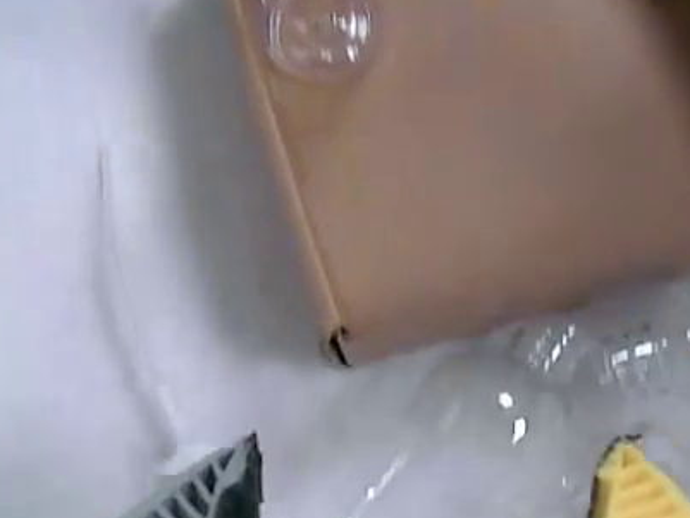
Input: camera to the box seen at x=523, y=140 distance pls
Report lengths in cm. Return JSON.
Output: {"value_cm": 24.1}
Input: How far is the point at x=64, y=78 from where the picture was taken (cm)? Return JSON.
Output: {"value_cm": 25.3}
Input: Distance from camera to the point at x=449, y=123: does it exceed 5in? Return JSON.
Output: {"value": true}
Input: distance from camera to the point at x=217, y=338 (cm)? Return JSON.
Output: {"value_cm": 22.7}
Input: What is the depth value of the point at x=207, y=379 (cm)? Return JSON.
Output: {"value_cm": 22.4}
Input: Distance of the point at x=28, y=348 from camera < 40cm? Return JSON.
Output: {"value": true}
